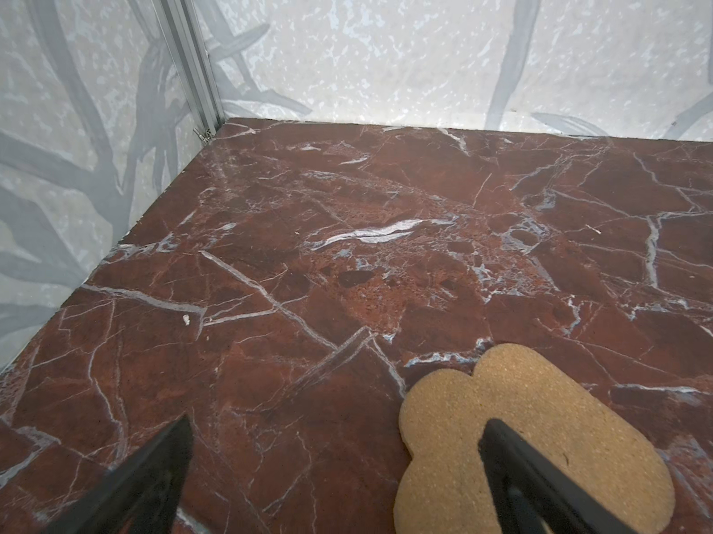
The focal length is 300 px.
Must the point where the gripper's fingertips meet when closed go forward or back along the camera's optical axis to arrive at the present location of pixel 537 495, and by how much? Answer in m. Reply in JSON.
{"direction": "back", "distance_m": 0.021}

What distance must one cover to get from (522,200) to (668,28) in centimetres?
23.9

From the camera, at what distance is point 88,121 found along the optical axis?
0.882ft

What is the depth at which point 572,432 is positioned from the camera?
0.516 ft

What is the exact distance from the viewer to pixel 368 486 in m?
0.145

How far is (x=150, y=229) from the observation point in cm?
25.7

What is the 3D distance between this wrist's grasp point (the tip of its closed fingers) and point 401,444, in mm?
78

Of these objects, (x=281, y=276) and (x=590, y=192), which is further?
(x=590, y=192)

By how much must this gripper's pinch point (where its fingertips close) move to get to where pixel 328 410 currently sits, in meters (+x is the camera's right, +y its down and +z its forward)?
(-0.008, 0.024, 0.072)

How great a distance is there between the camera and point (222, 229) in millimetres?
258

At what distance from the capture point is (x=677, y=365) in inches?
7.43

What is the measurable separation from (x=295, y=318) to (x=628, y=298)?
0.227 meters

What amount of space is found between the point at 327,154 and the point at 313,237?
12.8 cm

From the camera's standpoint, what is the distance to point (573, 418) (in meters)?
0.161

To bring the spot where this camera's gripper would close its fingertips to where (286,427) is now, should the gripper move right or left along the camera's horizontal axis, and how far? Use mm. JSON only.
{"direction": "left", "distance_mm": 31}

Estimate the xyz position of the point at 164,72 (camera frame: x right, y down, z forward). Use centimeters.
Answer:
(-23.7, -22.3, 35.2)

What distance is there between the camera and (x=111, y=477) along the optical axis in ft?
0.214

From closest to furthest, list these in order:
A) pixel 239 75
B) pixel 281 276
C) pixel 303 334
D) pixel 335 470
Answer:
pixel 335 470 < pixel 303 334 < pixel 281 276 < pixel 239 75

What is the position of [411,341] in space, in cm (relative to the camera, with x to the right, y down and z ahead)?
(3.4, 4.4, 19.4)

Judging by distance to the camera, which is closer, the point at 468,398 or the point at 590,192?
the point at 468,398

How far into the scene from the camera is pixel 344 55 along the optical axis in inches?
14.62

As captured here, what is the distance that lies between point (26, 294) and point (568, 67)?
1.899ft

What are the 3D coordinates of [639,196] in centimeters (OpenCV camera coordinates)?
(25.4, -5.9, 29.0)

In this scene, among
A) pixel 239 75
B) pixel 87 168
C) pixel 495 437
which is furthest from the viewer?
pixel 239 75

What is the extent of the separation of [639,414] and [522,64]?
349mm

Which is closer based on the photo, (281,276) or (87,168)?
(281,276)

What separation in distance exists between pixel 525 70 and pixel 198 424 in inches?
17.91
